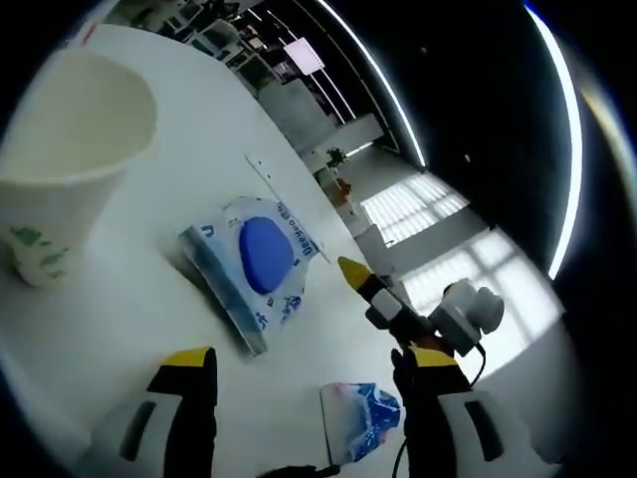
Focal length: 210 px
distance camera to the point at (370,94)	3.78 meters
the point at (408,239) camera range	2.96 meters
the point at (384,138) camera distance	5.01 meters
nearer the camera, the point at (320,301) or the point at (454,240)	the point at (320,301)
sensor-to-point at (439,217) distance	2.90 meters
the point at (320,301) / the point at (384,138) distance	6.00 meters
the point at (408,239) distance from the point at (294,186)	2.82 meters
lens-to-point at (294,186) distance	0.55 meters
